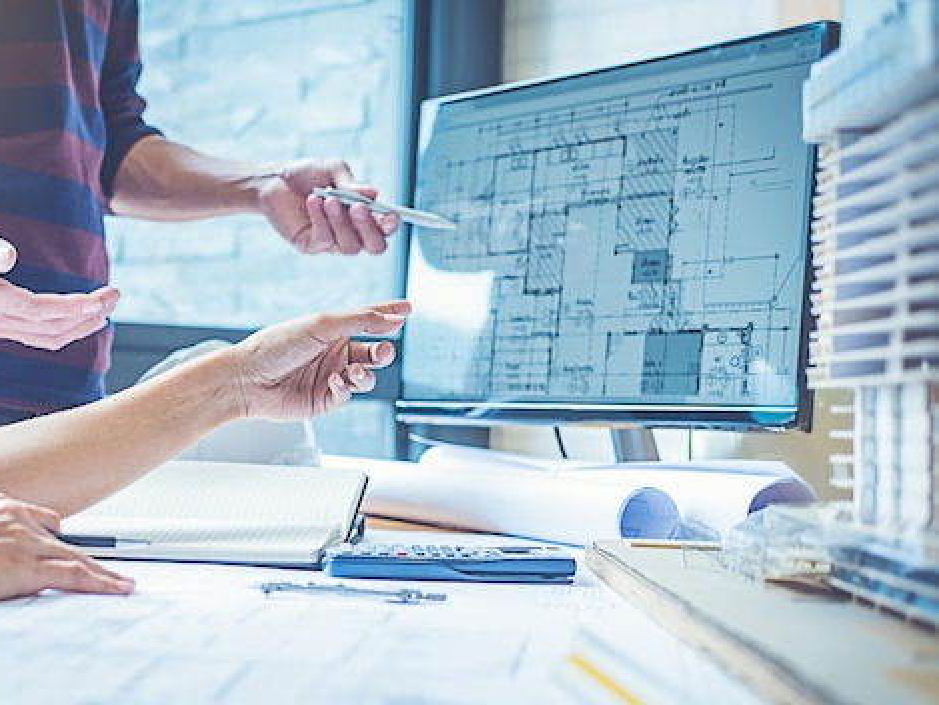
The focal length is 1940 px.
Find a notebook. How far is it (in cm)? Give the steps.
Pixel: (231, 513)
Endpoints: (63, 521), (359, 505)
Apparent size = √((359 − 63)² + (521 − 505)²) = 296 px
Actual size ≈ 25.7 cm
Depth = focal length × actual size / apparent size = 1940 × 25.7 / 296 = 168.4 cm
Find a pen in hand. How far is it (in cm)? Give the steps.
Pixel: (387, 209)
Endpoints: (313, 189), (455, 227)
Apparent size = √((455 − 313)² + (227 − 189)²) = 147 px
Actual size ≈ 13.9 cm
Depth = focal length × actual size / apparent size = 1940 × 13.9 / 147 = 183.4 cm
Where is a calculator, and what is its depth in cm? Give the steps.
Pixel: (449, 561)
Endpoints: (321, 559), (575, 565)
Apparent size = √((575 − 321)² + (565 − 559)²) = 254 px
Actual size ≈ 19.2 cm
Depth = focal length × actual size / apparent size = 1940 × 19.2 / 254 = 146.6 cm
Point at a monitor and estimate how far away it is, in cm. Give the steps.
Pixel: (617, 247)
Endpoints: (401, 367), (809, 147)
Apparent size = √((809 − 401)² + (367 − 147)²) = 464 px
Actual size ≈ 42.2 cm
Depth = focal length × actual size / apparent size = 1940 × 42.2 / 464 = 176.4 cm
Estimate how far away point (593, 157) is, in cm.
181.0
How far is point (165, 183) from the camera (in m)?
2.094
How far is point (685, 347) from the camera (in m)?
1.707
